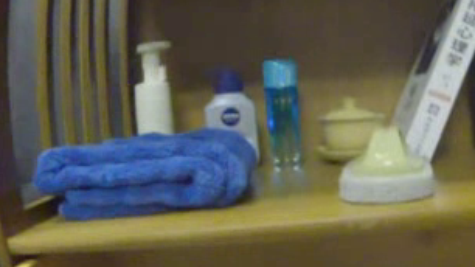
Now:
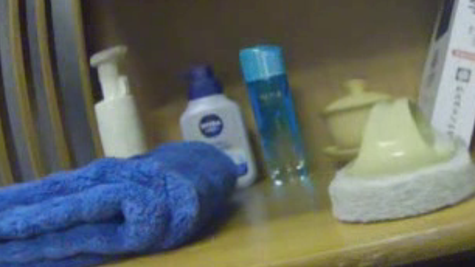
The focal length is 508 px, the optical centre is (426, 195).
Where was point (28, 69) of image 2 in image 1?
[91, 49]
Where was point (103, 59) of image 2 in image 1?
[148, 50]
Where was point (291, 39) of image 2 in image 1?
[301, 55]
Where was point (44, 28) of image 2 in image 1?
[103, 13]
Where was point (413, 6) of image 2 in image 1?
[402, 42]
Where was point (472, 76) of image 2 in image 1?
[440, 111]
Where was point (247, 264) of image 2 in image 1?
[279, 221]
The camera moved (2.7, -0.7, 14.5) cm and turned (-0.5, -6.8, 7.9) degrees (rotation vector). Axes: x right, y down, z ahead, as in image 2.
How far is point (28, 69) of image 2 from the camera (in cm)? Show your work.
Match in image 1: (91, 49)
Lens distortion: too large to triangulate
Depth ≈ 33.9 cm
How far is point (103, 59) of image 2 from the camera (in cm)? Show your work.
Match in image 1: (148, 50)
Lens distortion: too large to triangulate
Depth ≈ 40.6 cm
